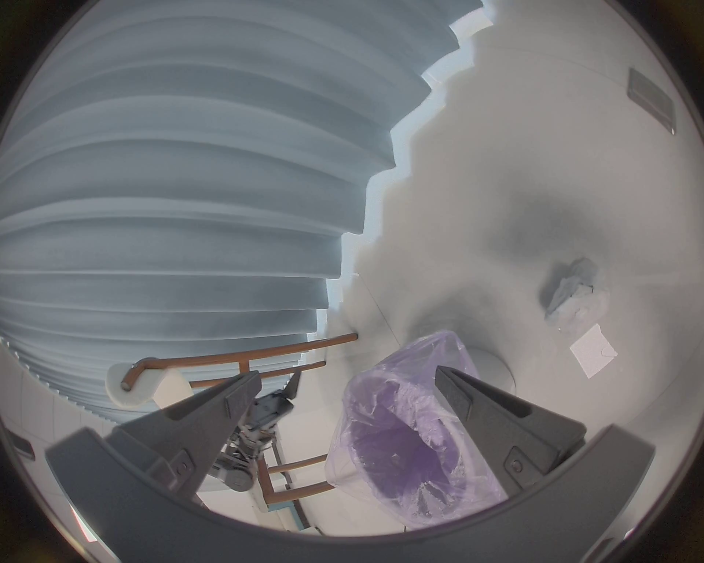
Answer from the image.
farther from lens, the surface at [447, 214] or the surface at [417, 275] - The surface at [417, 275].
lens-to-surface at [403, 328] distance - 0.492 m.
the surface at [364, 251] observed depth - 0.644 m.
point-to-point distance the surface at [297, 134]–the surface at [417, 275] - 0.434 m.
